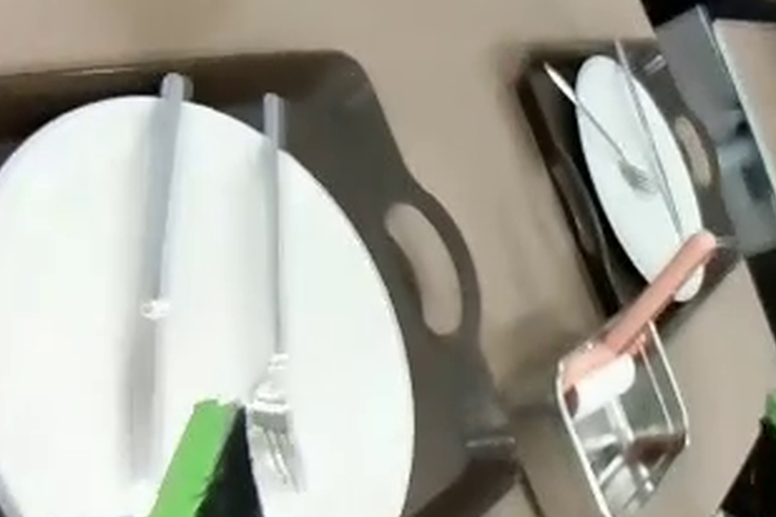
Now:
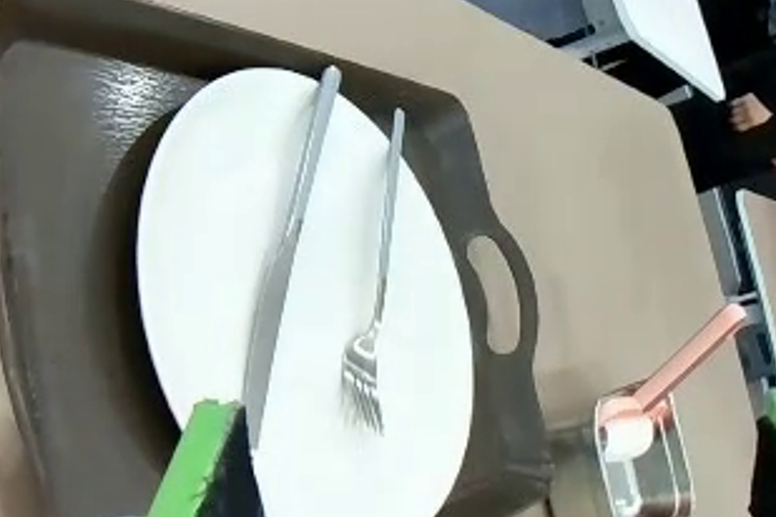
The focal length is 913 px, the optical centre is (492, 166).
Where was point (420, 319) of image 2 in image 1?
[334, 331]
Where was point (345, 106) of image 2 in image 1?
[197, 113]
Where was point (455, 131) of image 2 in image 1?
[349, 91]
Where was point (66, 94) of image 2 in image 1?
out of view
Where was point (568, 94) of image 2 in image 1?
out of view
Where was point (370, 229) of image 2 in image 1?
[254, 248]
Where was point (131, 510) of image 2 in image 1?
out of view
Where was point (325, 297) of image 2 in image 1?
[209, 348]
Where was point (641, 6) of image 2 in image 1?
out of view
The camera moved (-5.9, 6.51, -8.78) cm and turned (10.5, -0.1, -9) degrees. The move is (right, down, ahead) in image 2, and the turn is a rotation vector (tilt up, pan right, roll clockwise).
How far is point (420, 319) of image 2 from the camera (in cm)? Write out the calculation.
In image 1: (334, 331)
Lens distortion: small
Without the rotation = (334, 331) rotated by (-10.5, 0.1, 9) degrees = (289, 482)
Disparity in y = 482 − 319 = 163 px
Pixels from centre = 482 − 166 = 316 px
Depth = (focal length × move down − pixels from centre × move ahead) ÷ disparity = (913 × 6.51 − 316 × (-8.78)) ÷ 163 = (5943.63 − (-2774.48)) ÷ 163 = 8718.11 ÷ 163 = 53.5 cm
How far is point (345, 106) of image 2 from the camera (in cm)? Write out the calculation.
In image 1: (197, 113)
Lens distortion: too large to triangulate
Depth by eye ≈ 52.2 cm
